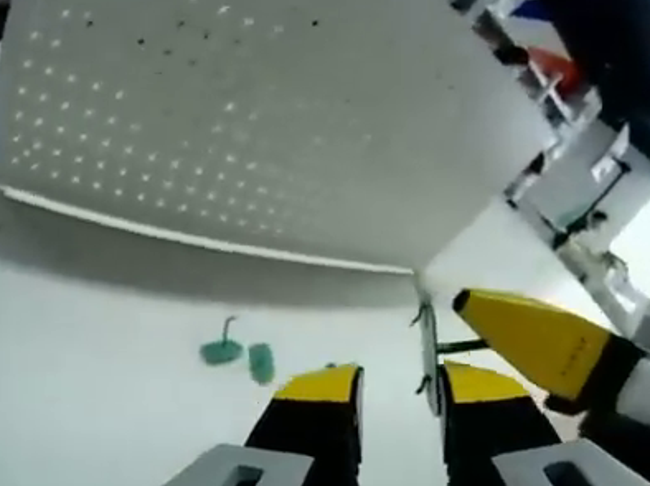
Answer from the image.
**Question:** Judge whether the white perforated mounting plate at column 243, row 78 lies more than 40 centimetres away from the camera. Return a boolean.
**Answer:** False

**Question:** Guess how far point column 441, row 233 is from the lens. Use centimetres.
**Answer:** It's 58.7 centimetres away.

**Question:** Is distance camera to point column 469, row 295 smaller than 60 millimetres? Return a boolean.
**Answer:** False

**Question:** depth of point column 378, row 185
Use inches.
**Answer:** The camera is 17.3 inches from point column 378, row 185.

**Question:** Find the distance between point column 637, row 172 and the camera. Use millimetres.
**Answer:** Somewhere near 3686 millimetres.

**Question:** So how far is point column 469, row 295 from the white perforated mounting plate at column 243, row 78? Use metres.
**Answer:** Best guess: 0.267 metres.

